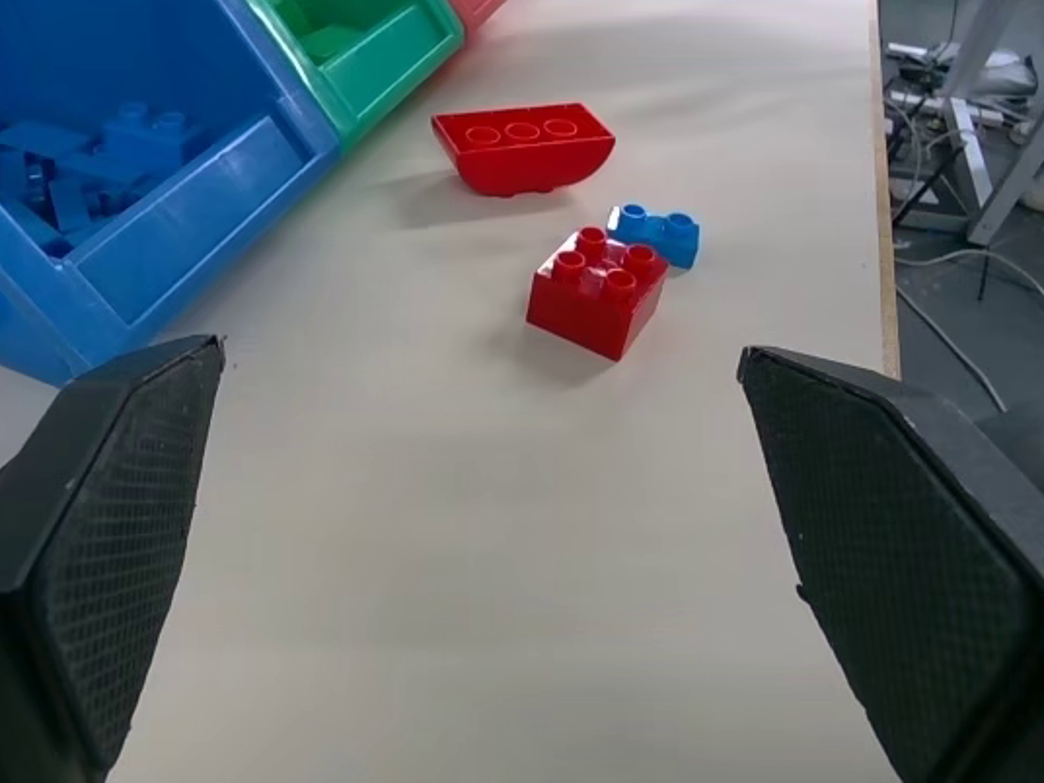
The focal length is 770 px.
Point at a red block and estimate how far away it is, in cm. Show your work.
Pixel: (598, 287)
Edge pixels: (544, 265), (651, 312)
Size in pixels = sqrt((651 - 544)**2 + (312 - 265)**2) = 117 px
True size ~ 3.5 cm
Depth = focal length * true size / size in pixels = 770 * 3.5 / 117 = 23.0 cm
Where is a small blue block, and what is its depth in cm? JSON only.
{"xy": [67, 189], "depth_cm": 25.6}
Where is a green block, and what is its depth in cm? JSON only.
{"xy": [361, 61], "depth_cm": 28.7}
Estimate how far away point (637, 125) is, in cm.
33.7
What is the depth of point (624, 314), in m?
0.218
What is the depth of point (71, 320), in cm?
18.0
